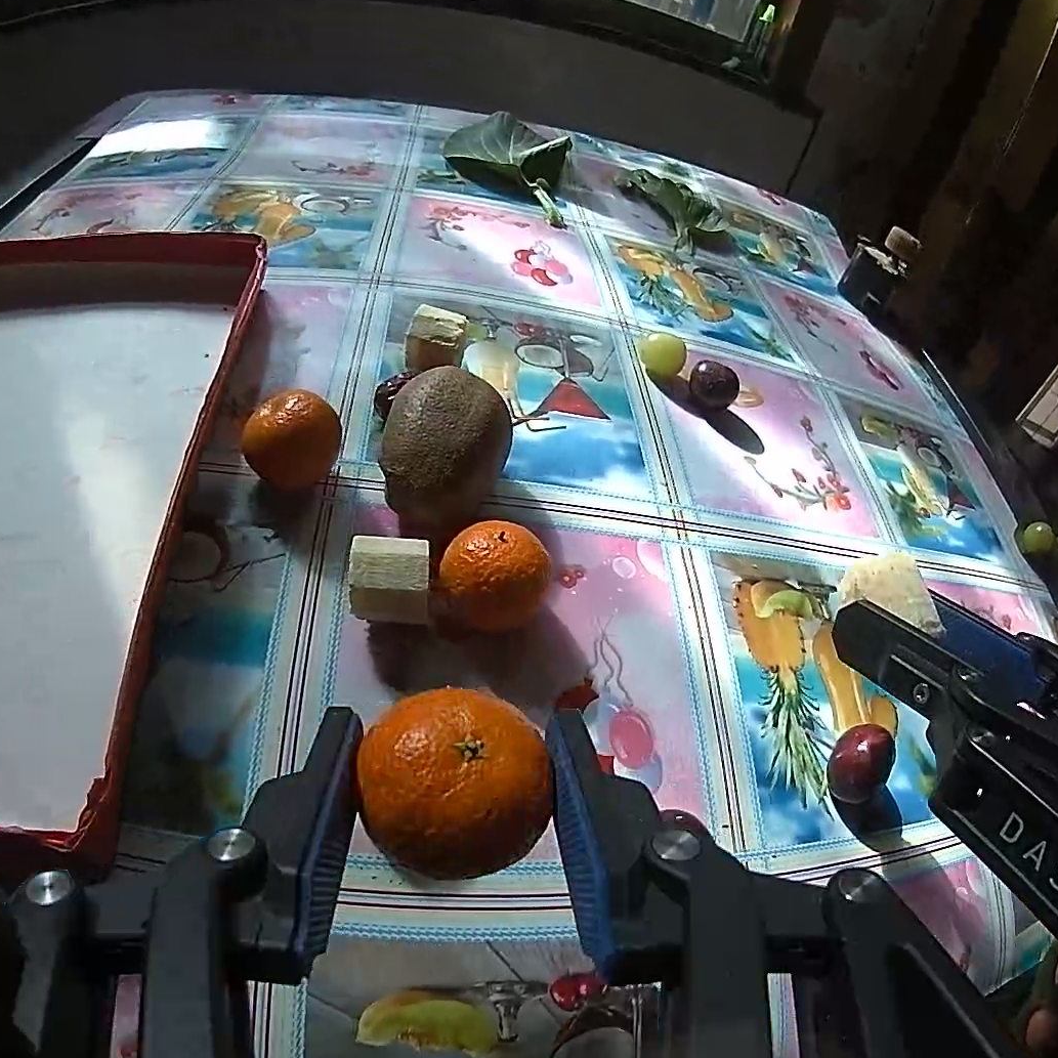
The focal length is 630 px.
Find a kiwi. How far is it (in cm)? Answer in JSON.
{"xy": [447, 440], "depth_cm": 20.6}
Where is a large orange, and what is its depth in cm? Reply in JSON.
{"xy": [452, 773], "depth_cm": 10.2}
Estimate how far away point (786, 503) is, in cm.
27.4
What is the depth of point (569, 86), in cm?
100.4
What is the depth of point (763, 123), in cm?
103.6
